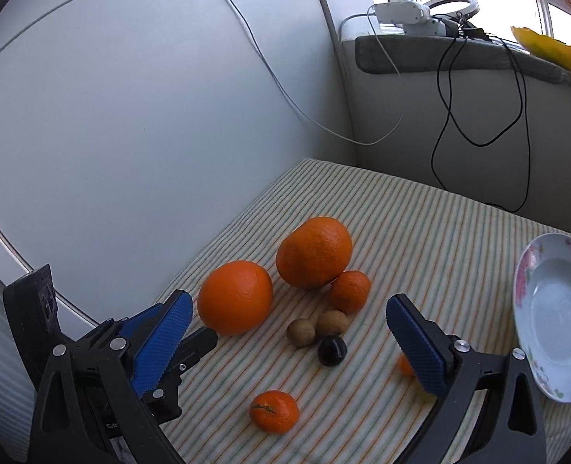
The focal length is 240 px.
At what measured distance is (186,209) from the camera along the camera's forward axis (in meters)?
0.29

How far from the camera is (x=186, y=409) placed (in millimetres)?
180

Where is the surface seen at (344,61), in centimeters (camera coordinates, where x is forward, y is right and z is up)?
(41.3, 12.8, 37.0)

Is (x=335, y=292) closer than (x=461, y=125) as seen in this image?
Yes

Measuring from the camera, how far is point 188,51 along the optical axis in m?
0.21

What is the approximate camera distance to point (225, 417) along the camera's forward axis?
170 millimetres

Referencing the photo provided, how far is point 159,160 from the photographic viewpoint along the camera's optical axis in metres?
0.24

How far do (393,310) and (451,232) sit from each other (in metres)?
0.20

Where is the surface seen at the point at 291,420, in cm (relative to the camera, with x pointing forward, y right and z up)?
(14.2, 0.4, -14.5)

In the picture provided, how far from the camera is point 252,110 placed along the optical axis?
0.31 m

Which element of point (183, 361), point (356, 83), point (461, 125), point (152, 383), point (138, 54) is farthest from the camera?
point (356, 83)

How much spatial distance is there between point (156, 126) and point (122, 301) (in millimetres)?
223

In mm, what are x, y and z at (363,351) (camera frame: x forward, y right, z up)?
(186, 69, -107)

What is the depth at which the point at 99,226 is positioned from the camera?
20.9 centimetres

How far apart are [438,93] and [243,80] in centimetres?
35.4

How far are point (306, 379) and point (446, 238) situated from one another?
0.21 metres

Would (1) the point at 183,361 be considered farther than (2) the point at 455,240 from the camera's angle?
No

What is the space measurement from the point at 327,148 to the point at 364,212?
22.4cm

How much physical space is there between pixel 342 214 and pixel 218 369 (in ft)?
0.79

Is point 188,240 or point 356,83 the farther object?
point 356,83

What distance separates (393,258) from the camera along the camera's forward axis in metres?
0.24

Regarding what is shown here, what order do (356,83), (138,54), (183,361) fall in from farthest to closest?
(356,83) > (138,54) > (183,361)

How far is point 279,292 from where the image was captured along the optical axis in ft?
0.84
